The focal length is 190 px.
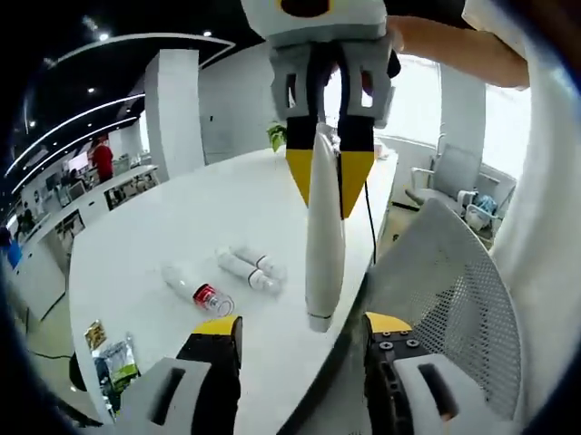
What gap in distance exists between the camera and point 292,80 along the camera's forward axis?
0.102 metres

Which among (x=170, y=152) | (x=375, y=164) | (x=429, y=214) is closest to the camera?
(x=429, y=214)

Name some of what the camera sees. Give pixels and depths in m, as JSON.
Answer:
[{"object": "white worktop", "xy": [182, 227], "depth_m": 0.475}, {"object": "white tube", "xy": [324, 234], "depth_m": 0.121}]

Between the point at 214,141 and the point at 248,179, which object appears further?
the point at 214,141

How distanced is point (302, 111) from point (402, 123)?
98.35 inches

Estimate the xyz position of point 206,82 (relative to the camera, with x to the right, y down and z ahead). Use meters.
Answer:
(-1.791, -2.842, 2.539)

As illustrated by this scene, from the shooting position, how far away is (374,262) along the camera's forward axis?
14.27 inches

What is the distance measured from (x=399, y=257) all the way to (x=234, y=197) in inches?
22.01

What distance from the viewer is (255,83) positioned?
7.594ft

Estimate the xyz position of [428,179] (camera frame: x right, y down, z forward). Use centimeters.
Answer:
(132.5, -51.1, 159.9)

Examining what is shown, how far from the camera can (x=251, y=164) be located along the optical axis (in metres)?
1.081

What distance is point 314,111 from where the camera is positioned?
0.356ft

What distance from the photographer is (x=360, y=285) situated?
0.300 metres

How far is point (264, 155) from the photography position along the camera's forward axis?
132.9 centimetres

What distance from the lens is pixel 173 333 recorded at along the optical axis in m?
0.213

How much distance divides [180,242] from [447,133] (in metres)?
2.672

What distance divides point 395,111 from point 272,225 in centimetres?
235.1

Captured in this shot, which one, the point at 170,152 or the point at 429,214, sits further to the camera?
the point at 170,152
